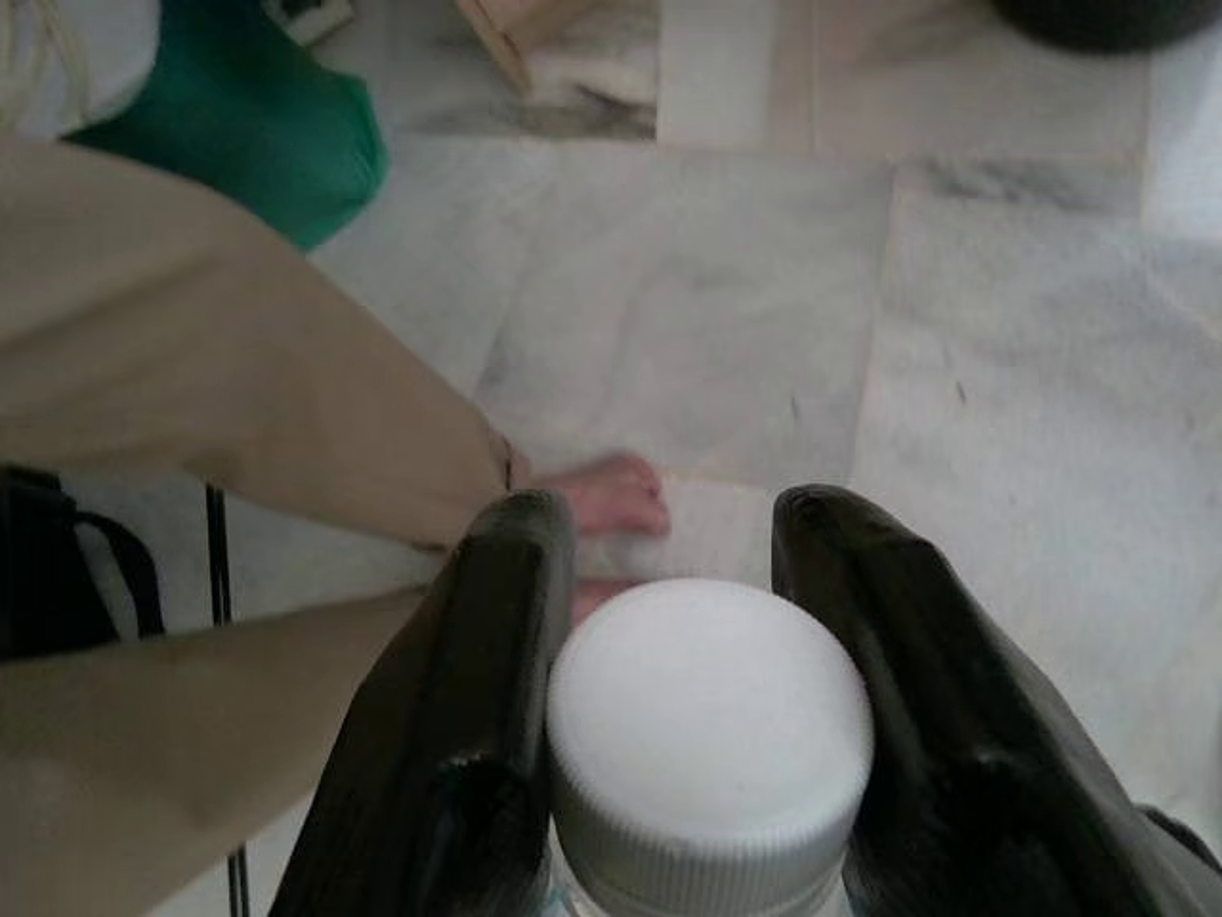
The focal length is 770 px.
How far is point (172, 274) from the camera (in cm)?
27.6
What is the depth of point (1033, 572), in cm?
62.0
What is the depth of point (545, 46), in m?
0.83
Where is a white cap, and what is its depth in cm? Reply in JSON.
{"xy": [709, 725], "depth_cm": 6.4}
